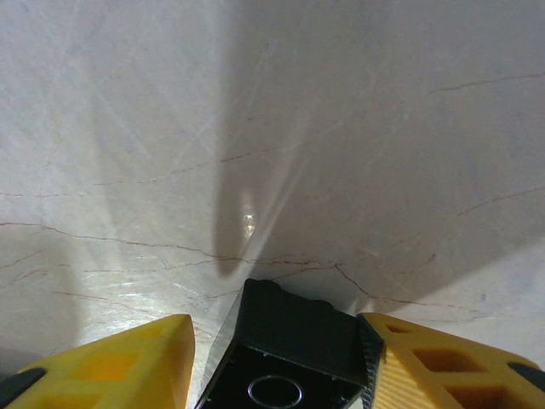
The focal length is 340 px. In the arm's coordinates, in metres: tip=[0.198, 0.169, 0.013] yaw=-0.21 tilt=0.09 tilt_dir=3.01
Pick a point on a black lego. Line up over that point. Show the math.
Black lego: at (298, 333)
Going straight down, the gripper lands at: (273, 331)
Offset right in the picture ≈ 0.007 m
Offset up in the picture ≈ 0.014 m
Picture right, in the arm's axes = (cos(yaw), sin(yaw)) = (cos(-0.21), sin(-0.21)) = (0.978, -0.208)
Picture up, in the arm's axes = (-sin(yaw), cos(yaw)) = (0.208, 0.978)
Move = offset right × picture right + offset up × picture up = 0.007 × (0.978, -0.208) + 0.014 × (0.208, 0.978) = (0.010, 0.012) m
Target = tip + move = (0.198, 0.169) + (0.010, 0.012) = (0.208, 0.181) m
Length of the move = √(0.010² + 0.012²) = 0.016 m
Lined up to begin with (within 0.02 m)? 0.016 < 0.02, so yes
